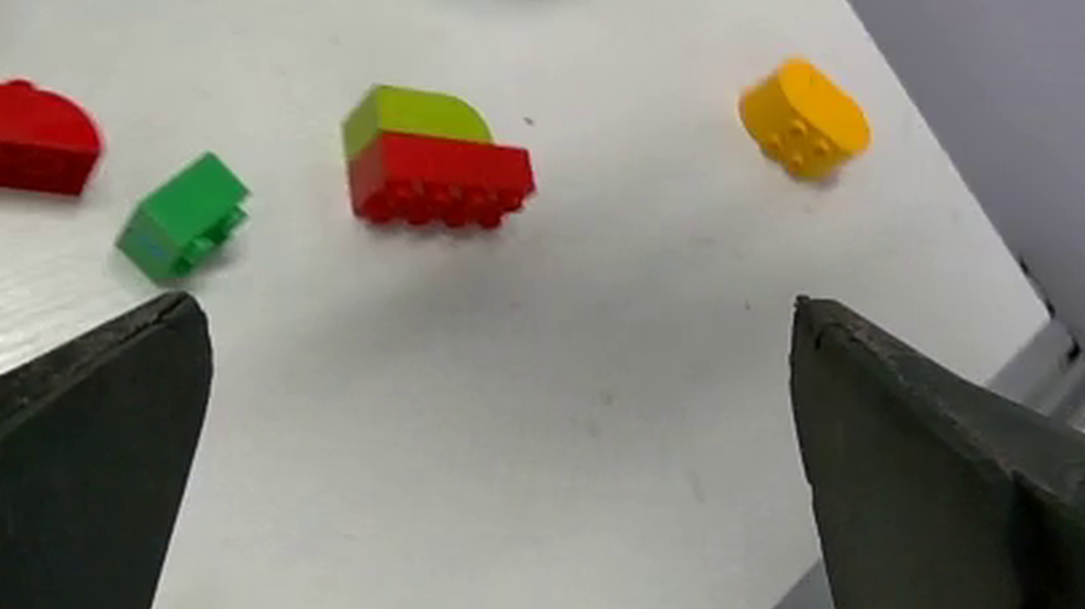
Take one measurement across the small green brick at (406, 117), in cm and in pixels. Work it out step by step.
Actual size: about 4.8 cm
Edges: (347, 124), (474, 110)
Size in the image = sqrt((474 - 347)^2 + (124 - 110)^2) = 128 px
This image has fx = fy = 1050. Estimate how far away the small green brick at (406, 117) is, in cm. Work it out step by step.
Depth = focal length * actual size / size in the image = 1050 * 4.8 / 128 = 39.4 cm
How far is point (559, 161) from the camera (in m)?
0.462
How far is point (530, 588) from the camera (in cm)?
36.7
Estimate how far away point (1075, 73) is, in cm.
63.0
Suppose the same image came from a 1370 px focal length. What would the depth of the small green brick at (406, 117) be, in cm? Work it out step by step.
Depth = focal length * actual size / size in the image = 1370 * 4.8 / 128 = 51.4 cm
